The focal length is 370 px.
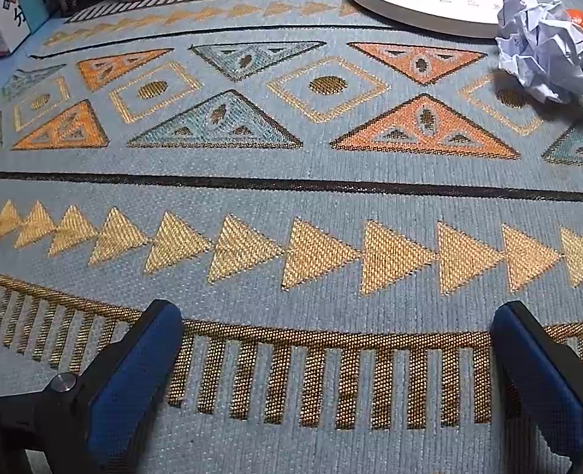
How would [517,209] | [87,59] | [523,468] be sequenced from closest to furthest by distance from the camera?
[523,468] < [517,209] < [87,59]

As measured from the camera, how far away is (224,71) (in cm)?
19.2

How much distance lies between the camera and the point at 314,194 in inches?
5.63

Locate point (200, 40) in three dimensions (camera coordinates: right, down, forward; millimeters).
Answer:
(-64, -127, 214)

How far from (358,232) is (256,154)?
0.057 m

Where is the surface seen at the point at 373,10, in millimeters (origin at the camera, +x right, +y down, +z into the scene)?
(51, -149, 207)

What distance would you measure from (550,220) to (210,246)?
0.447 feet

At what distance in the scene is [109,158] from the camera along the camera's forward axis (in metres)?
0.166

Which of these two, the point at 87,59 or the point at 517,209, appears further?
the point at 87,59

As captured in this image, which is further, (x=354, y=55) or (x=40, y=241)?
(x=354, y=55)

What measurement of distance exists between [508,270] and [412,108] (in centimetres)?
9.1

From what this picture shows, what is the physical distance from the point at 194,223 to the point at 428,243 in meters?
0.089

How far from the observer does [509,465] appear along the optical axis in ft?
0.275

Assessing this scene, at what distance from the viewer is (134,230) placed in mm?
142

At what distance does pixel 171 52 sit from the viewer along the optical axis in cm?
21.1

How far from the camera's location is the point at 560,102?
0.482ft

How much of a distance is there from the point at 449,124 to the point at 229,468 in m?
0.165

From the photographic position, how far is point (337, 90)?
0.174 meters

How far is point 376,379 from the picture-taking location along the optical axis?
0.347 ft

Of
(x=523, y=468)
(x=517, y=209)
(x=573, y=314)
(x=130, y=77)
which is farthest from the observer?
(x=130, y=77)

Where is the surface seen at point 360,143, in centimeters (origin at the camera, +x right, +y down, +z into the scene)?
(3.0, -4.0, 15.4)

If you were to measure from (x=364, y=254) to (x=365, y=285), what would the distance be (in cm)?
1.2

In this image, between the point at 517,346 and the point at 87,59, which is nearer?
the point at 517,346
